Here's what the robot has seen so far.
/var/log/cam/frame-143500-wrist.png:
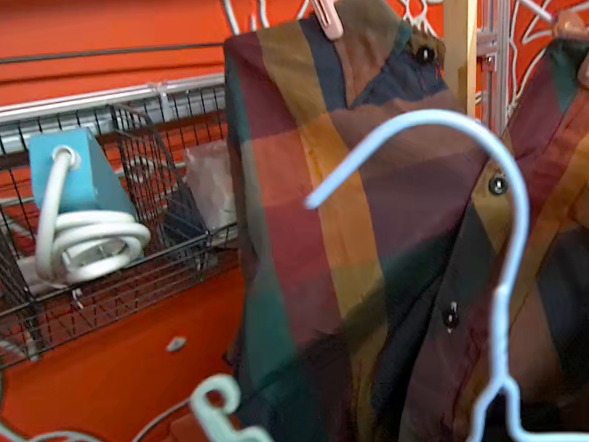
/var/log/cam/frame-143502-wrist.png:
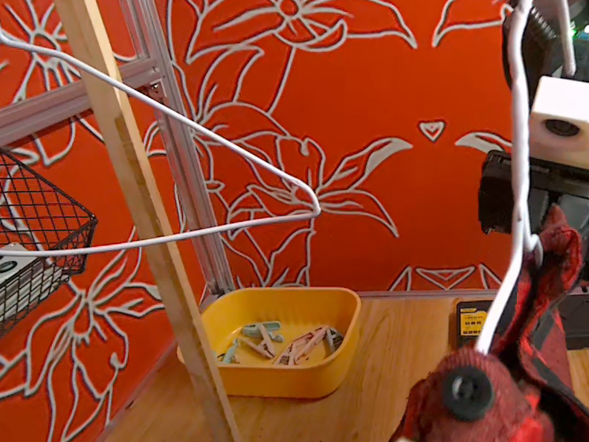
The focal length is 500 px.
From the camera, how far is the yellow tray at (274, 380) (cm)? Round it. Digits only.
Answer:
71
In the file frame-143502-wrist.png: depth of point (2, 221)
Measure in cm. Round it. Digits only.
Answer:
67
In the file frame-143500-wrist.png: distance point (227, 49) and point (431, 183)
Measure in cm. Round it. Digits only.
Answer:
19
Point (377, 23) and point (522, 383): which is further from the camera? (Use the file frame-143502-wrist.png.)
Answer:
point (377, 23)
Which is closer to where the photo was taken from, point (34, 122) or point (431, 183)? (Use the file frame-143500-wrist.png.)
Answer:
point (431, 183)
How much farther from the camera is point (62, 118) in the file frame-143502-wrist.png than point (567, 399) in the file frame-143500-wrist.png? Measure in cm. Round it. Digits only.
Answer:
45
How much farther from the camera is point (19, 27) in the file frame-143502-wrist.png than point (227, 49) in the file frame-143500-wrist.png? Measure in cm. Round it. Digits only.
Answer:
29
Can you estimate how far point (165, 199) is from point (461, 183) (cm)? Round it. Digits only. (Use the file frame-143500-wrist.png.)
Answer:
31
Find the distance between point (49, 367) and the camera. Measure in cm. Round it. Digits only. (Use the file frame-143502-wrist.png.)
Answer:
73
